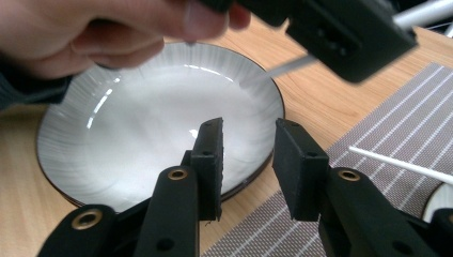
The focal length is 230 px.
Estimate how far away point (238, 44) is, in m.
0.31
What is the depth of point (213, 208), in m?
0.08
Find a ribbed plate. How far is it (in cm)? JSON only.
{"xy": [133, 140], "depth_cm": 19.1}
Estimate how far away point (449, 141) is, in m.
0.20
